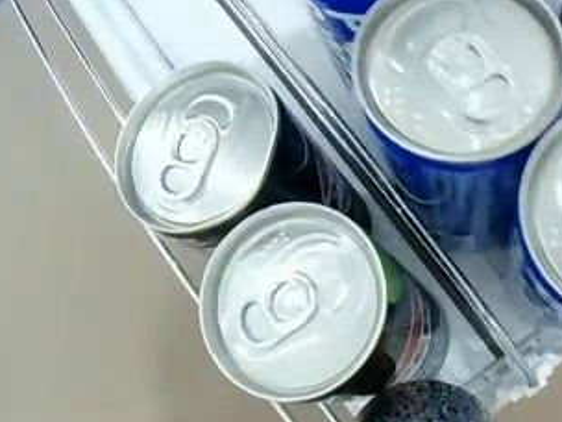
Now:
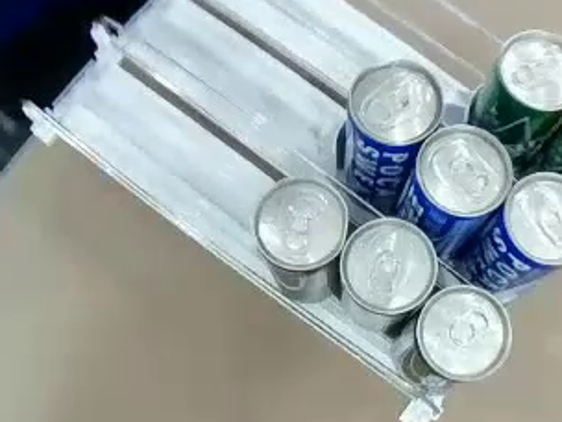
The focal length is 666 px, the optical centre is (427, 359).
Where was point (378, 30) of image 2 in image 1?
out of view
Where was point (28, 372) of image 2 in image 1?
out of view
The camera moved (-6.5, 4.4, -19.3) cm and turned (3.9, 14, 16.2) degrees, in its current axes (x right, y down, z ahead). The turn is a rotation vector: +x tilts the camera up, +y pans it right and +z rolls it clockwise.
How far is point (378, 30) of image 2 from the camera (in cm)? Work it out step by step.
Same point in image 1: out of view, so can't triangulate
Depth by eye ≈ 47.9 cm
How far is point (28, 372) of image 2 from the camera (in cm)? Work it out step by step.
Same point in image 1: out of view, so can't triangulate
Depth by eye ≈ 43.3 cm
